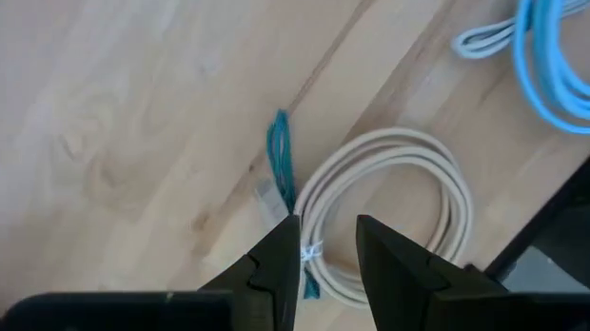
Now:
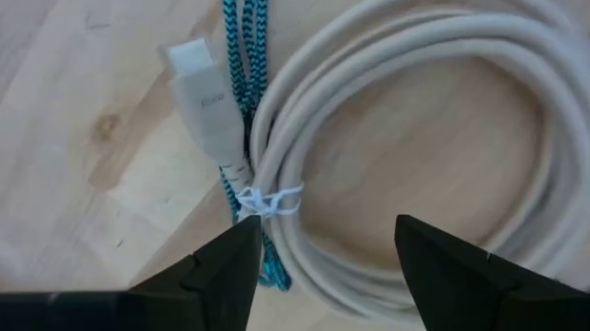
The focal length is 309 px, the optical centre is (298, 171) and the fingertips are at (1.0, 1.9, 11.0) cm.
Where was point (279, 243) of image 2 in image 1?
[315, 272]
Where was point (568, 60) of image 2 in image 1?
[445, 165]
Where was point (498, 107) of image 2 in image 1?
[418, 188]
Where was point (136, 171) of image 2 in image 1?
[220, 243]
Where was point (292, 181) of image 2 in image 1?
[319, 237]
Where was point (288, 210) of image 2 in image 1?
[318, 253]
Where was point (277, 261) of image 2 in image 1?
[313, 282]
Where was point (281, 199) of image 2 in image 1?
[314, 248]
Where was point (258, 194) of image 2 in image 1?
[300, 247]
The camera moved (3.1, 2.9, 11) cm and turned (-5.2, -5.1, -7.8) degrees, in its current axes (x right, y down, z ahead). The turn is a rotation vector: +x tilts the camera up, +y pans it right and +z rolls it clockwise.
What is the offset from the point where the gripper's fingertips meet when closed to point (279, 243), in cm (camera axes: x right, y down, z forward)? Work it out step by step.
In image 1: (315, 272)
Lens distortion: small
Without the rotation = (315, 272) rotated by (5.2, 5.1, 7.8) degrees = (330, 246)
Shift in x = 330 − 279 = 51 px
Pixels from centre = 330 − 298 = 32 px
Depth = (focal length × move right − pixels from centre × move ahead) / shift = (309 × 3.1 − 32 × 11) / 51 = (957.9 − 352) / 51 = 605.9 / 51 = 11.9 cm
Right of the camera = (x − centre x) × depth / focal length = (279 − 298) × 11.9 / 309 = -0.7 cm
Down from the camera = (y − centre y) × depth / focal length = (243 − 171) × 11.9 / 309 = 2.8 cm
Offset = (right, down, depth) − fingertips = (-0.7, 2.8, 11.9) − (1.0, 1.9, 11.0) = (-1.7, 0.9, 0.9) cm
Would the fingertips close on that exact spot? maybe
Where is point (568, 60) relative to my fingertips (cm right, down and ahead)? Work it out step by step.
In image 1: (445, 165)
Lens distortion: small
Without the rotation = (445, 165) rotated by (5.2, 5.1, 7.8) degrees = (482, 159)
Shift in y = 159 − 60 = 99 px
Pixels from centre = 159 − 171 = -12 px
Depth = (focal length × move down − pixels from centre × move ahead) / shift = (309 × 2.9 − (-12) × 11) / 99 = (896.1 − (-132)) / 99 = 1028.1 / 99 = 10.4 cm
Right of the camera = (x − centre x) × depth / focal length = (568 − 298) × 10.4 / 309 = 9.1 cm
Down from the camera = (y − centre y) × depth / focal length = (60 − 171) × 10.4 / 309 = -3.7 cm
Offset = (right, down, depth) − fingertips = (9.1, -3.7, 10.4) − (1.0, 1.9, 11.0) = (8.1, -5.6, -0.6) cm
Would the fingertips close on that exact spot? no
